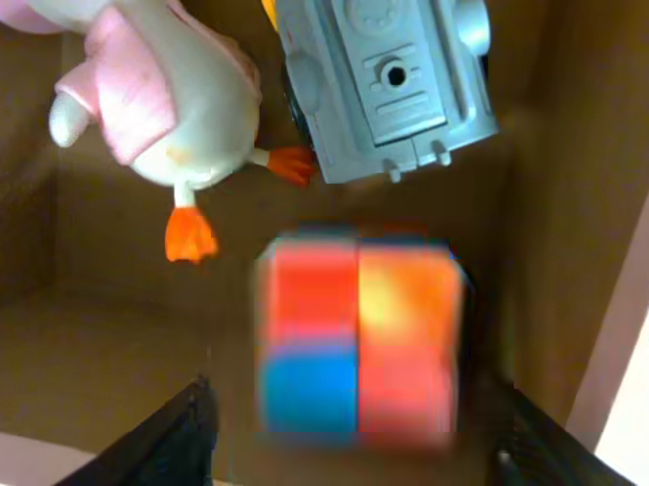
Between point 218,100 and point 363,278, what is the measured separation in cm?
7.1

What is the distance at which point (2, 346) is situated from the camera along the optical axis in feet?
0.478

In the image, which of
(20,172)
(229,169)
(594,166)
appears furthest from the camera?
(20,172)

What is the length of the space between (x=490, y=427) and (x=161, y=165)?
0.117 meters

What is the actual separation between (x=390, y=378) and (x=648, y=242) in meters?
0.068

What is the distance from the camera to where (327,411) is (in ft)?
0.392

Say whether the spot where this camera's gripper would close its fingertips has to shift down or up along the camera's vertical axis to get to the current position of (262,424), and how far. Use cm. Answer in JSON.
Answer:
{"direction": "down", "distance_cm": 1.8}

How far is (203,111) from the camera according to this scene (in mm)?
133

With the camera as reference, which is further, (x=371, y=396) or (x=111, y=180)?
(x=111, y=180)

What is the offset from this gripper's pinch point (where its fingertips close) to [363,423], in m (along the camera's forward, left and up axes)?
(0.024, -0.008, -0.015)

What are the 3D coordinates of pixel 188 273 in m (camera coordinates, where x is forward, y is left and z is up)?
(0.192, 0.059, -0.013)

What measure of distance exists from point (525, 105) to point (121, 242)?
174 mm

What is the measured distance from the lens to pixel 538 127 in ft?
0.489

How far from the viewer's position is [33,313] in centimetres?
17.0

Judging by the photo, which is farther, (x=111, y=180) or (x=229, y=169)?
(x=111, y=180)

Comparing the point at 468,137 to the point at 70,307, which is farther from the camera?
the point at 70,307

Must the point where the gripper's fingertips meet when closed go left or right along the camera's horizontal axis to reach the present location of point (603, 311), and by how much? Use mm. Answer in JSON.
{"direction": "right", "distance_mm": 51}

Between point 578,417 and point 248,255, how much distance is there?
0.134 metres

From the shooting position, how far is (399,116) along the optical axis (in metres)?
0.103

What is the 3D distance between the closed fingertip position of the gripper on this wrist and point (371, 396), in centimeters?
2.6

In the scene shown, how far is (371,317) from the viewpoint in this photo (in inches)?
4.56

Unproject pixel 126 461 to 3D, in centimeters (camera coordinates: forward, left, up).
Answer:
(6.2, 2.8, -3.1)

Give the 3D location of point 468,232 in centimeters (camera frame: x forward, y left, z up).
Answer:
(17.4, -5.8, 0.4)

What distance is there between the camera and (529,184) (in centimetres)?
14.6

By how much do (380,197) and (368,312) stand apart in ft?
0.232

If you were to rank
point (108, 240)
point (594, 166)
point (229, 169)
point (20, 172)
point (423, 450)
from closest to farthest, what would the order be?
point (594, 166)
point (423, 450)
point (229, 169)
point (20, 172)
point (108, 240)

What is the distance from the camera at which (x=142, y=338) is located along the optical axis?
16.6 cm
